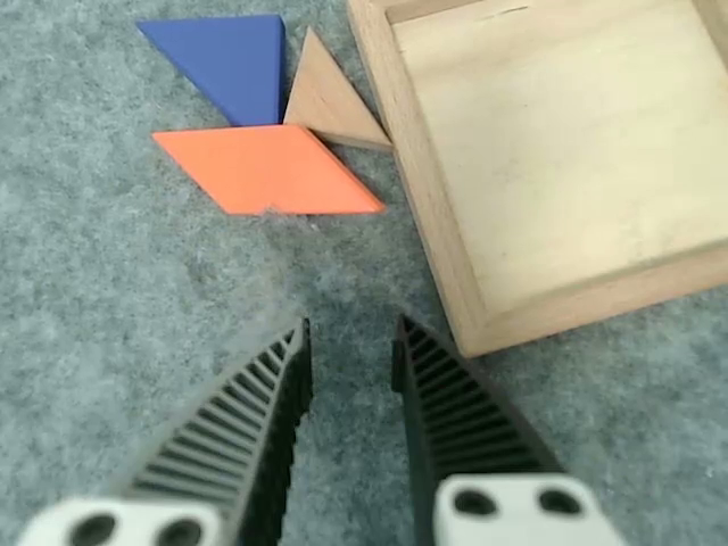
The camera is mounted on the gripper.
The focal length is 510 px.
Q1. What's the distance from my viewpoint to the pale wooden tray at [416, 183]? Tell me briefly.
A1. 143 millimeters.

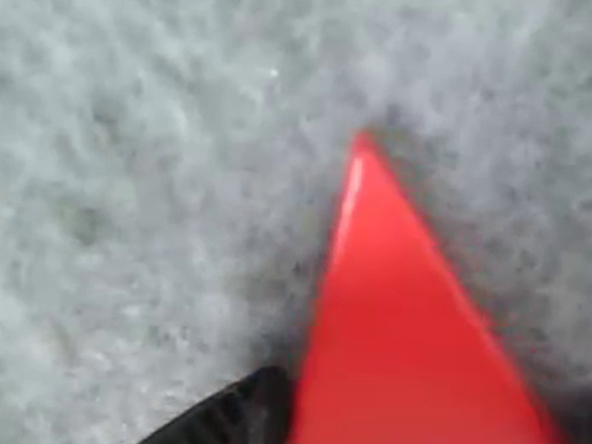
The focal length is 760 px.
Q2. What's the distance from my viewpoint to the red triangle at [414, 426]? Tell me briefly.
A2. 106 millimeters.

